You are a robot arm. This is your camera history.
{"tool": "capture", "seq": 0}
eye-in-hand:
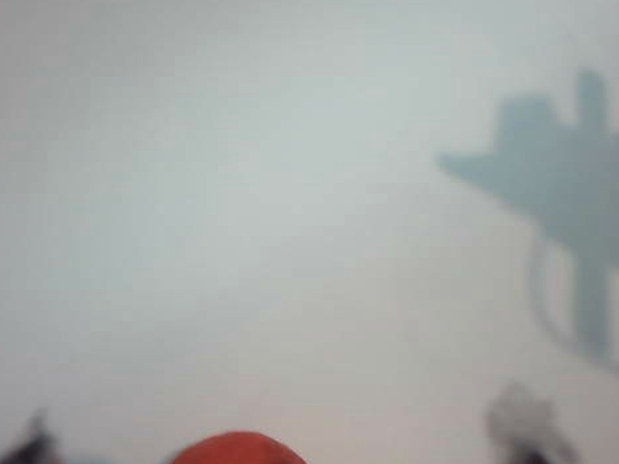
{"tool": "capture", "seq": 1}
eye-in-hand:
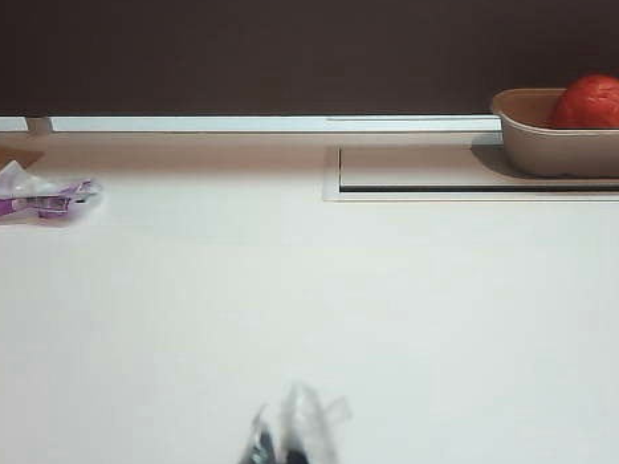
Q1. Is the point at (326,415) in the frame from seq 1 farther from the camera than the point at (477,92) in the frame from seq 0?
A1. no

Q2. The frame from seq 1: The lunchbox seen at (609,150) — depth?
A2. 49.0 cm

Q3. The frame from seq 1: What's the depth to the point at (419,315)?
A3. 36.6 cm

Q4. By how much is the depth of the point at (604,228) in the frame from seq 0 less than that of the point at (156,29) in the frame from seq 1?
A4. 19.1 cm

